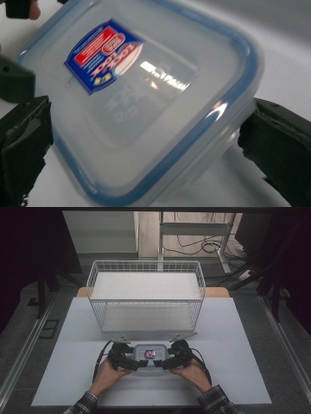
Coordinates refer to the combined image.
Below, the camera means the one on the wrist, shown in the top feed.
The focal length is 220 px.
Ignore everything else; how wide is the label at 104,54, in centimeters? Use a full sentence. The true width of the label at 104,54 is 4 cm.
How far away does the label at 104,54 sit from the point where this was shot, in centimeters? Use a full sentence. The distance from the camera to the label at 104,54 is 11 cm.
